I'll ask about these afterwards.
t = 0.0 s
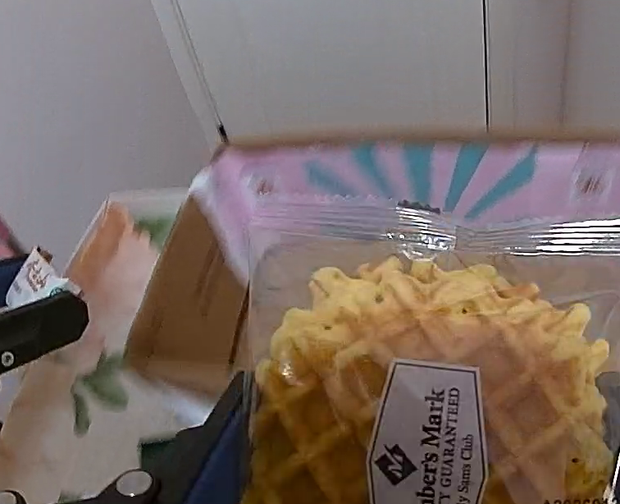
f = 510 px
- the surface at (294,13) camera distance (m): 1.124
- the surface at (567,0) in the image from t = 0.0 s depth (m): 0.908
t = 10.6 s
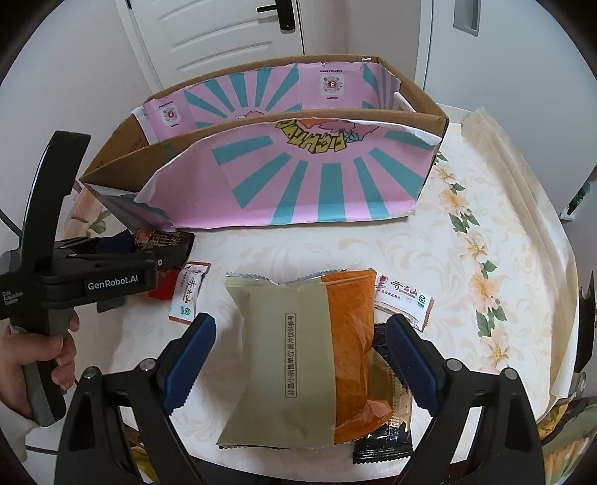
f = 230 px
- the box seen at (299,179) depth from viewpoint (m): 0.156
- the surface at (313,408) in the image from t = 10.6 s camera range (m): 0.089
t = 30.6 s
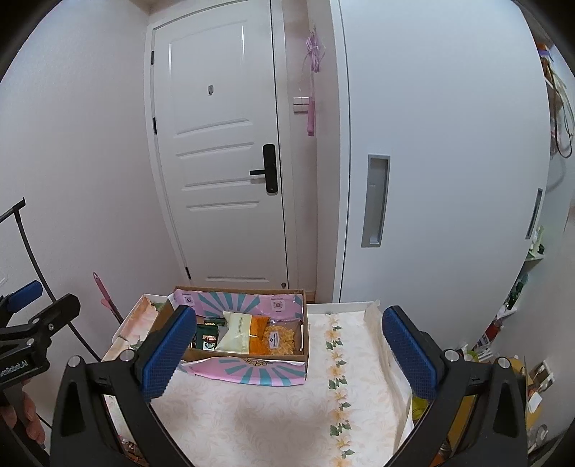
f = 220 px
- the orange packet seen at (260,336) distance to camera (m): 0.401
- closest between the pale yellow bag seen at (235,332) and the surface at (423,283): pale yellow bag seen at (235,332)
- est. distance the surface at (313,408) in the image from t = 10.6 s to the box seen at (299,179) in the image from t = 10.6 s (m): 0.142
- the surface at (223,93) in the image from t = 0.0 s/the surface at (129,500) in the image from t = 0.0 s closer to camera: surface at (129,500) in the image from t = 0.0 s
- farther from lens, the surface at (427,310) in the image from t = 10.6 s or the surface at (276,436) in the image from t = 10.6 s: surface at (427,310) in the image from t = 10.6 s
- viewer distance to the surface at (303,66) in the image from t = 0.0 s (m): 1.235
